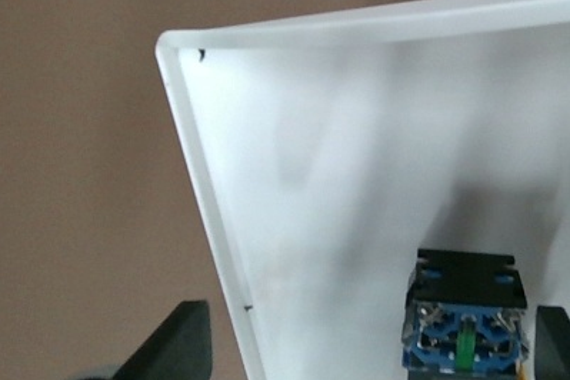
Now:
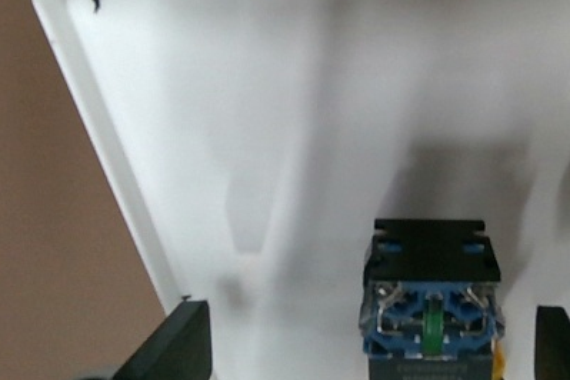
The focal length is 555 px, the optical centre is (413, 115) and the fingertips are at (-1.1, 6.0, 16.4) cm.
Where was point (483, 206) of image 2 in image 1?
[514, 243]
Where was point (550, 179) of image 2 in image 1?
out of view
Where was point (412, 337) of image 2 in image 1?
[447, 354]
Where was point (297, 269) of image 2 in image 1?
[349, 287]
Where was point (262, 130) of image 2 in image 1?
[330, 166]
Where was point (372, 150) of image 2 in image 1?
[419, 190]
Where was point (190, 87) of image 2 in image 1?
[275, 127]
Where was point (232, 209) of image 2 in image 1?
[298, 231]
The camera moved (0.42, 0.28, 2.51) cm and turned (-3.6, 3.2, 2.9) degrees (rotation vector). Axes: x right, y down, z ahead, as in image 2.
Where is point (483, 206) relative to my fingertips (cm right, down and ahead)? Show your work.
Match in image 1: (514, 243)
Lens distortion: small
With the camera's turn undone = (514, 243) rotated by (3.6, -3.2, -2.9) degrees = (487, 201)
Parallax in y = 201 - 206 = -5 px, too small to triangulate
Depth by eye: about 15.8 cm
Right of the camera = (x - centre x) * depth / focal length = (483 - 413) * 15.8 / 555 = 2.0 cm
Down from the camera = (y - centre y) * depth / focal length = (206 - 115) * 15.8 / 555 = 2.6 cm
From the fingertips = (right, down, depth) - fingertips = (2.0, 2.6, 15.8) - (-1.1, 6.0, 16.4) = (3.1, -3.4, -0.6) cm
Between the fingers? no
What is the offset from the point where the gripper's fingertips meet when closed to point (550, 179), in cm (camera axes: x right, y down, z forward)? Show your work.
Match in image 1: out of view, so can't triangulate
Depth by eye: about 15.4 cm
Right of the camera = (x - centre x) * depth / focal length = (550 - 413) * 15.4 / 555 = 3.8 cm
Down from the camera = (y - centre y) * depth / focal length = (179 - 115) * 15.4 / 555 = 1.8 cm
From the fingertips = (right, down, depth) - fingertips = (3.8, 1.8, 15.4) - (-1.1, 6.0, 16.4) = (4.9, -4.2, -1.0) cm
Between the fingers? no
